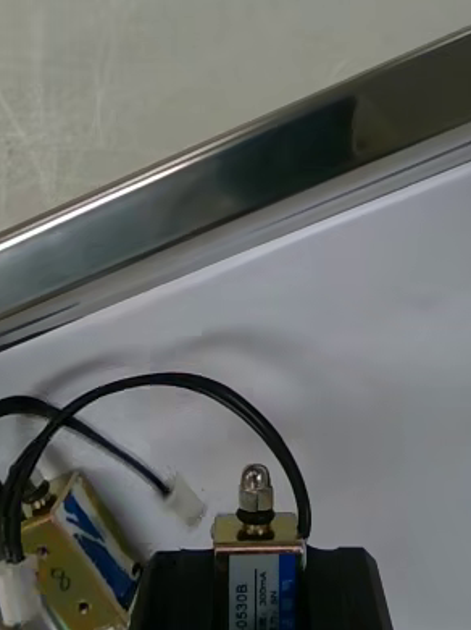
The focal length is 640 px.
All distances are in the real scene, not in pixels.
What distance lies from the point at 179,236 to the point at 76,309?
39mm

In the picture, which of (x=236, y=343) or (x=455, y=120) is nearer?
(x=455, y=120)

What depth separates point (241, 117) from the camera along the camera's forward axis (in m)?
0.12

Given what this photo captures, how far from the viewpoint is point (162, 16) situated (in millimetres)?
114

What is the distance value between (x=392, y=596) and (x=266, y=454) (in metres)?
0.04

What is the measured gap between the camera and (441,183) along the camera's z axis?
0.12 meters

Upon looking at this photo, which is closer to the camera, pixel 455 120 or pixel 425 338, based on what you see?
pixel 455 120

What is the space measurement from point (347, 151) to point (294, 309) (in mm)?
44

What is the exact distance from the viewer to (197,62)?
0.12 meters

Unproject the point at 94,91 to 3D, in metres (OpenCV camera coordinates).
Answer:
(-0.027, -0.042, 0.119)

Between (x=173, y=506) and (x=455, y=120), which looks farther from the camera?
(x=173, y=506)

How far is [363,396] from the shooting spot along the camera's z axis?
0.13 m

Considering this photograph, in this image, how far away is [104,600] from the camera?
13.4 cm

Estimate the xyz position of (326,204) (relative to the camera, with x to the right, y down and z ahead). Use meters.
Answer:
(0.017, -0.021, 0.117)

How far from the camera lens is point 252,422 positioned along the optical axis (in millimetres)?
132

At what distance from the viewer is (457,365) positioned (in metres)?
0.13

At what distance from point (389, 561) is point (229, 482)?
0.04m

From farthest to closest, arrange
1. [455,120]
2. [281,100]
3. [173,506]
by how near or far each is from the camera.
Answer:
[173,506], [281,100], [455,120]

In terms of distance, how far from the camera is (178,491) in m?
0.14

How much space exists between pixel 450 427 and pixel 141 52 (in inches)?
3.82

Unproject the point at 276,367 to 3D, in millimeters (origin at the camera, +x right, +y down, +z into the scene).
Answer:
(8, 11, 131)

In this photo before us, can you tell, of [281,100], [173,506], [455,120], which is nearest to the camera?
[455,120]

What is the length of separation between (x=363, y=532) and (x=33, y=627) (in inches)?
3.03
